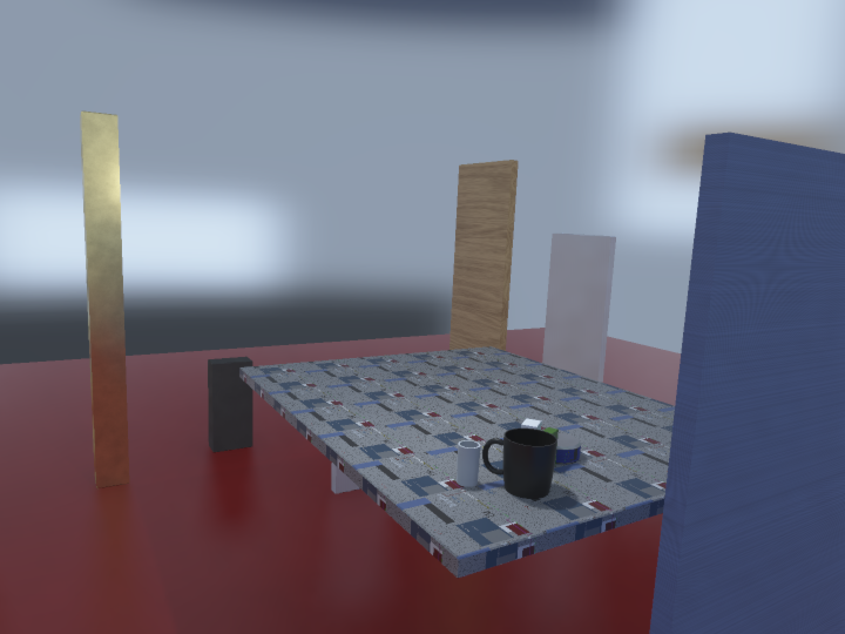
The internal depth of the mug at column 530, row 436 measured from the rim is 83 millimeters.
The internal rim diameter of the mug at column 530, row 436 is 83 millimeters.
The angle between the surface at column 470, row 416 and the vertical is 90°.
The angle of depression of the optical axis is 9°.
